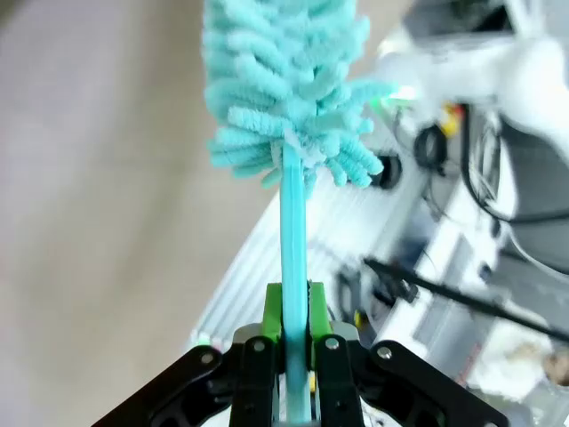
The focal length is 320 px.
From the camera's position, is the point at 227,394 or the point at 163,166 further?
the point at 163,166

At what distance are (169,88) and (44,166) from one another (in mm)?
149

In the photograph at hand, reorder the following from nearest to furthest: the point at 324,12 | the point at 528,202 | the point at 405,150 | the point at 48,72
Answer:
the point at 324,12 < the point at 48,72 < the point at 405,150 < the point at 528,202

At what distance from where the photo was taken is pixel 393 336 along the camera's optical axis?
2.458ft

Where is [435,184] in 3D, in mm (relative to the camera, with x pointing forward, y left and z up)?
(875, -427, 126)

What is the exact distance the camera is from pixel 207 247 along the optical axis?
1.207ft

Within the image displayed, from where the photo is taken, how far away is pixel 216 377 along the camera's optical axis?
0.09 metres

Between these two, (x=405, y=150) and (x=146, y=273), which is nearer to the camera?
(x=146, y=273)

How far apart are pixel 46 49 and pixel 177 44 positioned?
0.458 ft

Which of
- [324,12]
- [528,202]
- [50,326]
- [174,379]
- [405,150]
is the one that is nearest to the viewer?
[174,379]

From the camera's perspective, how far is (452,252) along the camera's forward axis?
0.87 m

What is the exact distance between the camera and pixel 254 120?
11.0cm

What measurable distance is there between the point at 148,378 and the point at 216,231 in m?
0.21

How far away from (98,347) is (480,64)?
75.3 centimetres

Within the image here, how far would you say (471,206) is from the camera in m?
0.88

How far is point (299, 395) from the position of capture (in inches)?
4.31

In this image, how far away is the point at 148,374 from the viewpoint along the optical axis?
1.169 ft

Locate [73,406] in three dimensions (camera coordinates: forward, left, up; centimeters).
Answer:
(29.6, 27.6, -22.7)

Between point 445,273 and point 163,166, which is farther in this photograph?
point 445,273

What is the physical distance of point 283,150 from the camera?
0.12 meters

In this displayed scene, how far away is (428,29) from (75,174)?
2526mm

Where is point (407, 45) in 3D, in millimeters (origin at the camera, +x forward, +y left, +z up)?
(669, -290, 448)

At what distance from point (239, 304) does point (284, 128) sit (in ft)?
1.69
